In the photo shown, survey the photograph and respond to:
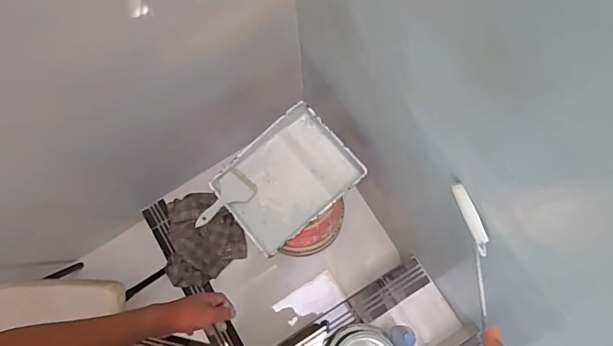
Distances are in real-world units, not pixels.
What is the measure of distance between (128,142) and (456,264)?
1.089 meters

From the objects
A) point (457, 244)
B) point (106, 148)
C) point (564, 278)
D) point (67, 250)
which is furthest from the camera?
point (67, 250)

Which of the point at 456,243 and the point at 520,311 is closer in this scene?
the point at 520,311

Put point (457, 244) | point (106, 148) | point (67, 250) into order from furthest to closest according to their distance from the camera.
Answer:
point (67, 250)
point (457, 244)
point (106, 148)

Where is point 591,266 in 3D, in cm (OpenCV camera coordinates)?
(68.6, 22.5, 112.2)

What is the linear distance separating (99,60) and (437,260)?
3.859 ft

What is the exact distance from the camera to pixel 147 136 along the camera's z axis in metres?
1.318

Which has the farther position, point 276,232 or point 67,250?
point 67,250

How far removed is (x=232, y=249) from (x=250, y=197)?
49.6cm

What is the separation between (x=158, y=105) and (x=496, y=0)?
2.756 feet

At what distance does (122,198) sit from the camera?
153.3 cm

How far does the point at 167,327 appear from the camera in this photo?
0.632 m

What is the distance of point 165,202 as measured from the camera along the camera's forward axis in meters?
1.844

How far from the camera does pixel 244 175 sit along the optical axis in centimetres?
135.3

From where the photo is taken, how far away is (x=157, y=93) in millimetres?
1185

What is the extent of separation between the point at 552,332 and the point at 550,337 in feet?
0.043

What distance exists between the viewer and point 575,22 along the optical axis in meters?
0.836

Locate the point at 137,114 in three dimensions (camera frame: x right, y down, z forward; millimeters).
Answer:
(-449, -153, 1231)

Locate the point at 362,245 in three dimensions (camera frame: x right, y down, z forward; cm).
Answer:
(23.7, 30.3, 195.2)

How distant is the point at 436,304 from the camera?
60.04 inches

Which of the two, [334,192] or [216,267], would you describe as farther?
[216,267]

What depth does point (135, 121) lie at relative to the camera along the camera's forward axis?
125.1cm

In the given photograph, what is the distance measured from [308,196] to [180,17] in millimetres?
581
